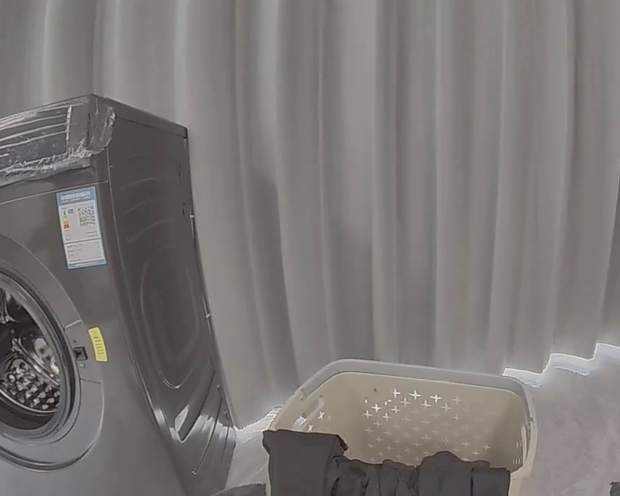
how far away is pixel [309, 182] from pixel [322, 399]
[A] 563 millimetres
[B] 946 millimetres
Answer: A
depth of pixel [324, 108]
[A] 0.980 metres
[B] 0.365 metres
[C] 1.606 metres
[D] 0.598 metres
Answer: A
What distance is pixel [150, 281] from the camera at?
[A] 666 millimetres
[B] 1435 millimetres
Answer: A
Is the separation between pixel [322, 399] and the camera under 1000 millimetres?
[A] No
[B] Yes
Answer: B
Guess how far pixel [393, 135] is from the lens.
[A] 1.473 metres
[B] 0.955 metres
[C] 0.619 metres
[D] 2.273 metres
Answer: B
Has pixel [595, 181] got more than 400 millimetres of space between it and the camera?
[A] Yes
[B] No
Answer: A
